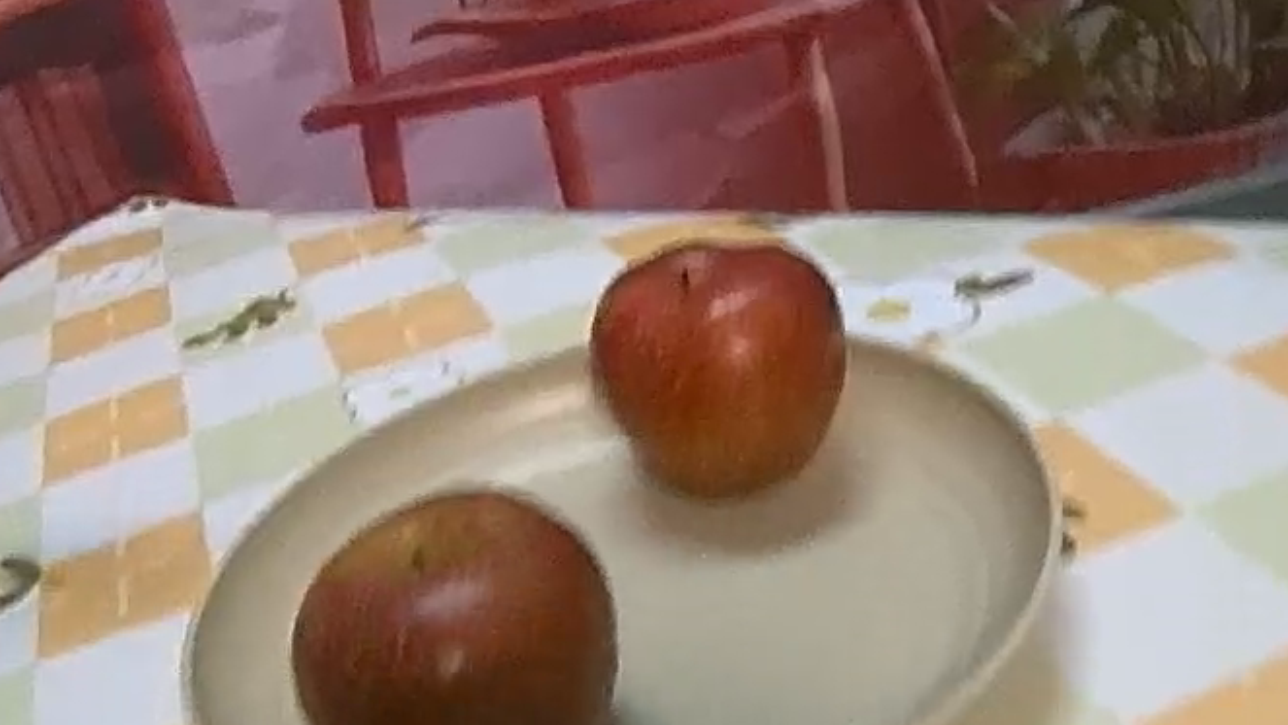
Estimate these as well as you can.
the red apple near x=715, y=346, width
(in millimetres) 59 millimetres
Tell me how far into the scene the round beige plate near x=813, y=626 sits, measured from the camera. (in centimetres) 31 centimetres
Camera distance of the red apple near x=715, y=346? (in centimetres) 33 centimetres
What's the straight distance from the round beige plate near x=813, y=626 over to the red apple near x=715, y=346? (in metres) 0.07 metres
